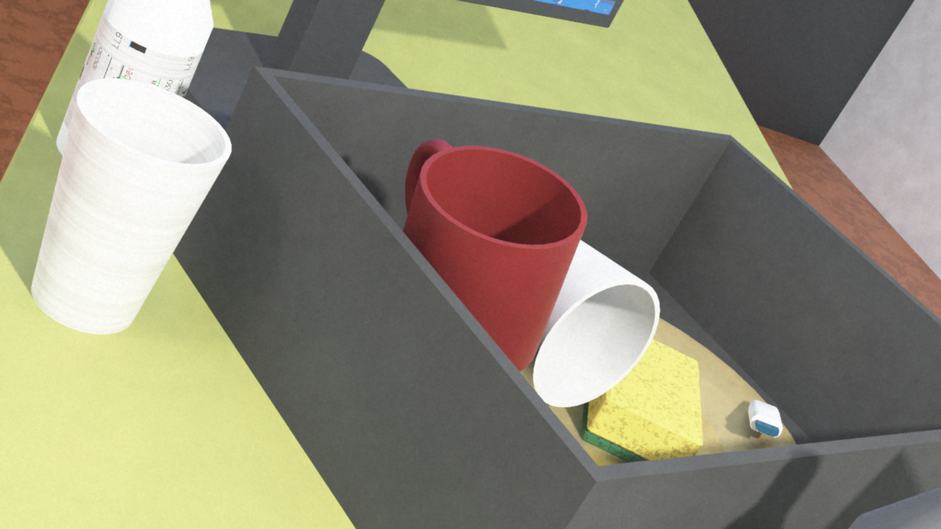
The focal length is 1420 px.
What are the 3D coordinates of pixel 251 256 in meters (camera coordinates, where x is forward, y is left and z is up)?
(0.716, 0.110, 0.004)

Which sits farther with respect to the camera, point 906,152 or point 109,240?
point 906,152

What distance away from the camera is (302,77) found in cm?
73.5

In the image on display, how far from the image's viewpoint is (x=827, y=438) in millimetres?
920

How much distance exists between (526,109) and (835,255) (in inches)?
9.14

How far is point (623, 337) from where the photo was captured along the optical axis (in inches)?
31.04

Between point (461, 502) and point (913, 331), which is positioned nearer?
point (461, 502)

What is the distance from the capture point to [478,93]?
118.9 centimetres

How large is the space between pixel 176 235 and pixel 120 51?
0.501 ft

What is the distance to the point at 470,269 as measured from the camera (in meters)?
0.64

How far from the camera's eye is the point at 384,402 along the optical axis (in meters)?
0.64

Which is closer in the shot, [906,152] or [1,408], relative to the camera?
[1,408]

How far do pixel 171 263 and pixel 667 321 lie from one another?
1.212 ft

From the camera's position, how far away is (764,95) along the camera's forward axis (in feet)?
13.76

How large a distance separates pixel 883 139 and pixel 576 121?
345.8 cm

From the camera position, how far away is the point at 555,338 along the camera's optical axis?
804 mm

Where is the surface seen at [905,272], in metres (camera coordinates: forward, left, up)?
(3.735, -1.147, -0.022)
